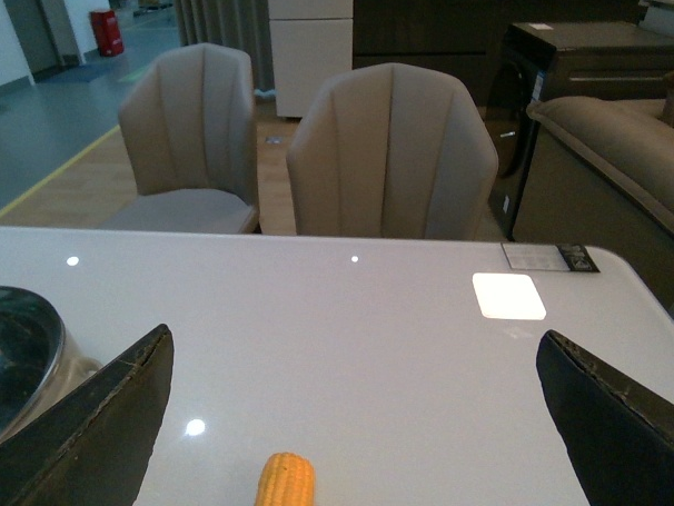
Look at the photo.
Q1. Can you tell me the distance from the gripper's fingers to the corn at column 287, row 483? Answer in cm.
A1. Distance is 31.4 centimetres.

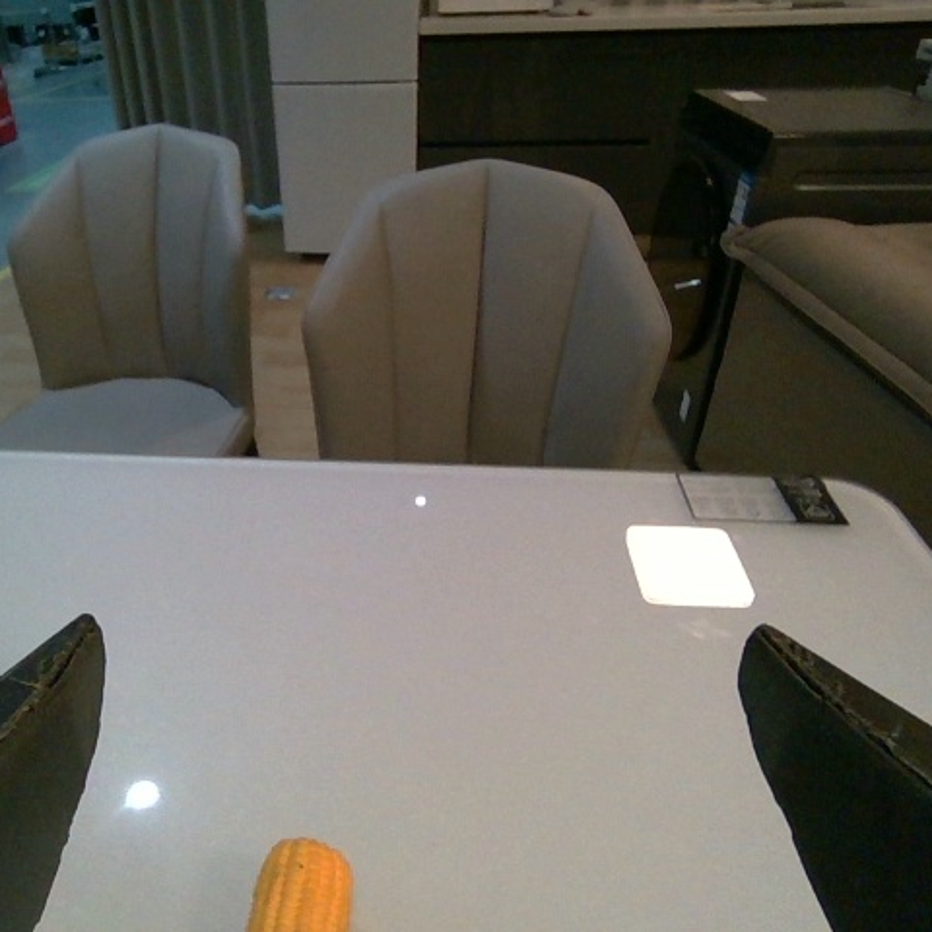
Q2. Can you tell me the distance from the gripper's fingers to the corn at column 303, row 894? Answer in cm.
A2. Distance is 31.5 centimetres.

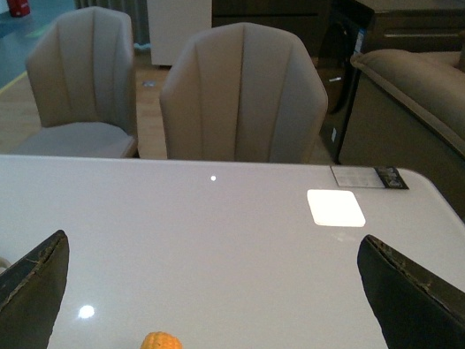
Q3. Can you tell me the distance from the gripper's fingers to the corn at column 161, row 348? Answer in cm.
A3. Distance is 31.9 centimetres.

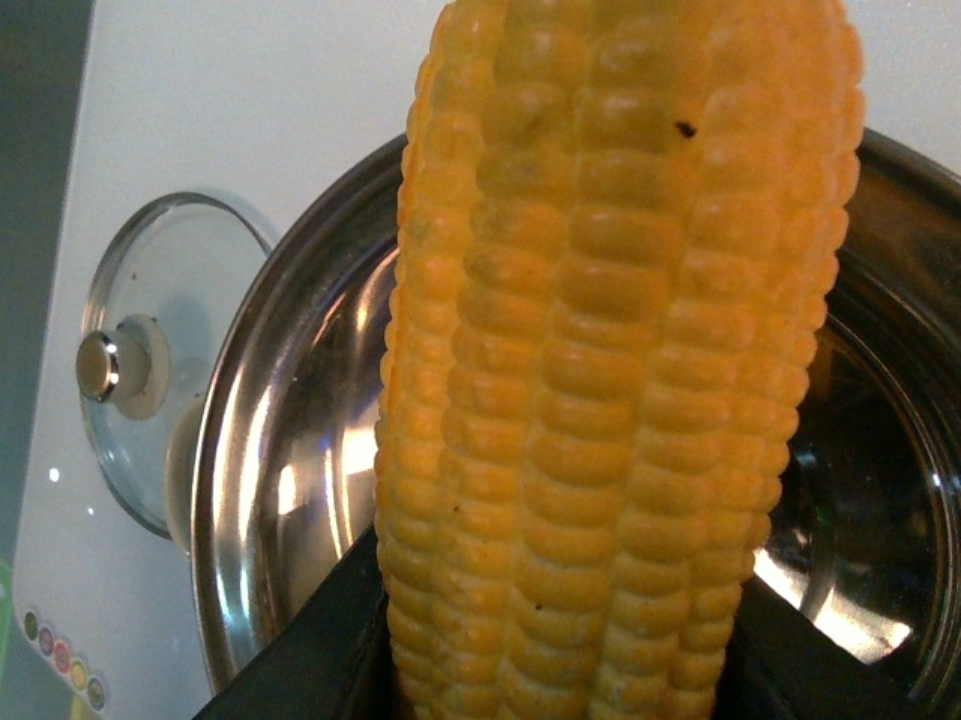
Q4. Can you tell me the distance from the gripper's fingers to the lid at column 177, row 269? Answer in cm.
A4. Distance is 37.5 centimetres.

